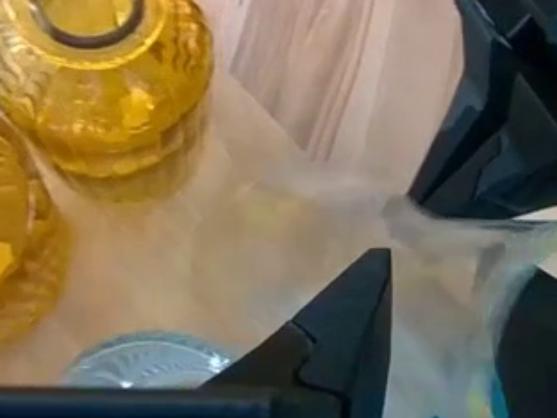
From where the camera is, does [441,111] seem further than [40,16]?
Yes

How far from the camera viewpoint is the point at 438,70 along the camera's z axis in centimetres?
31.6

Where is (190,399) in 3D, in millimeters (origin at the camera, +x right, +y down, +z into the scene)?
(-5, 11, 37)

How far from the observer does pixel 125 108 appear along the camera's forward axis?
16.0 cm

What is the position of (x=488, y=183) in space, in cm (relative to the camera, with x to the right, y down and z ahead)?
(5.9, -0.7, 15.6)

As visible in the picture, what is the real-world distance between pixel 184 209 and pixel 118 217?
24 millimetres

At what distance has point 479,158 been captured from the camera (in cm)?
16.0

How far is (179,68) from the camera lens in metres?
0.163

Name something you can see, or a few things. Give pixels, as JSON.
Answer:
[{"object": "clear vase", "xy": [150, 361]}]

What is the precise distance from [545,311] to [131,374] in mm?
108

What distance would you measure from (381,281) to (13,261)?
0.104 m

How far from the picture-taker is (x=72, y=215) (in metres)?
0.230

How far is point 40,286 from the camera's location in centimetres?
18.6

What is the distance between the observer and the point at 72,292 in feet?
0.741

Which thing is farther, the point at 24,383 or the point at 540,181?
the point at 24,383

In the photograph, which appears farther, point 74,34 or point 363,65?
point 363,65

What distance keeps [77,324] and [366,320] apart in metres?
0.172

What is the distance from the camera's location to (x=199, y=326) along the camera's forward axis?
0.228m
